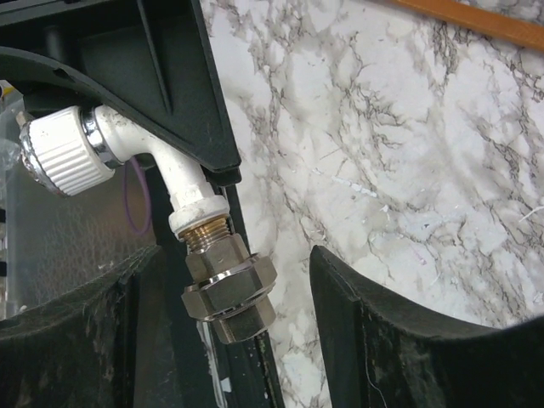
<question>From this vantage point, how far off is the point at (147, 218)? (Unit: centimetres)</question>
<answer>56.2 cm</answer>
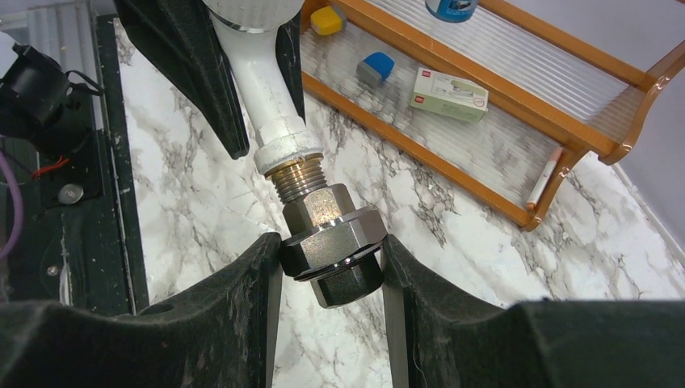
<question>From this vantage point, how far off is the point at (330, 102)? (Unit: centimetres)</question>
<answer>53.6 cm</answer>
